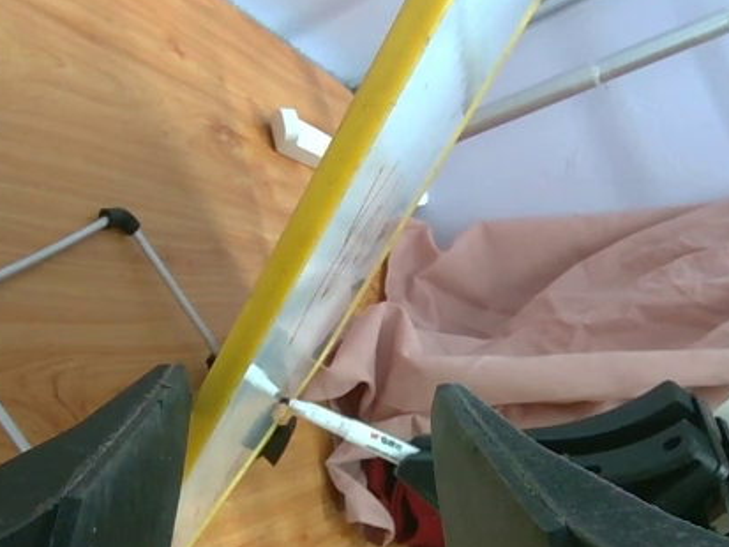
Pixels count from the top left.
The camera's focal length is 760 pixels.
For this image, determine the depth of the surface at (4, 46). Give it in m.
I'd estimate 0.373 meters.
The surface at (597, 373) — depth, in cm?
The surface at (597, 373) sits about 50.2 centimeters away.
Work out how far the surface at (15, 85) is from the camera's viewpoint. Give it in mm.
The depth is 369 millimeters.
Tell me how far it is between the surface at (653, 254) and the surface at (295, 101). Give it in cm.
Roughly 36.7 centimeters in a straight line.
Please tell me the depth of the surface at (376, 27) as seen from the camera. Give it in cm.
About 83.7 centimeters from the camera.
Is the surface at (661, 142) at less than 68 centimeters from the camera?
Nope
